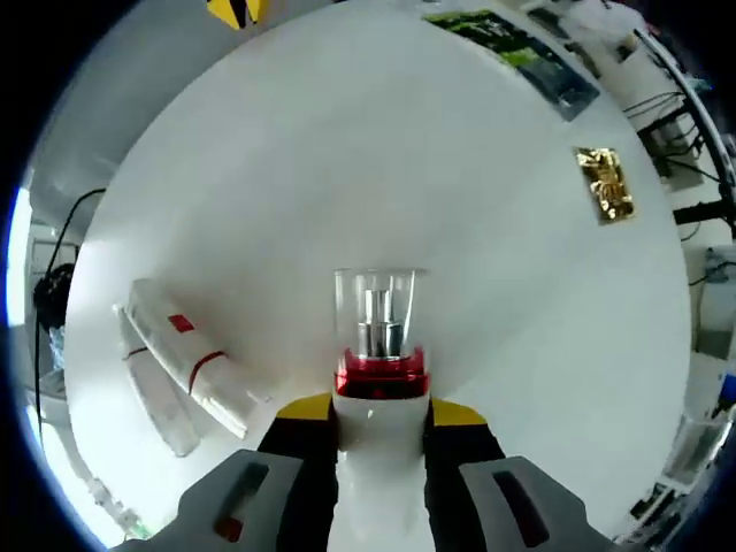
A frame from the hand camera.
Is the round white table at [460, 207] or the small white bottle at [380, 345] the nearer one? Return JSON.
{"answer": "small white bottle"}
Is pixel [329, 414] or pixel [549, 374] the nearer one? Return JSON.
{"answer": "pixel [329, 414]"}
i need the depth for pixel [475, 221]
(Unit: cm) Return JSON.
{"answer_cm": 11.9}
how far between the round white table at [460, 207] and the small white bottle at [380, 345]
(Unit: cm) Return JSON.
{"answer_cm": 8.1}
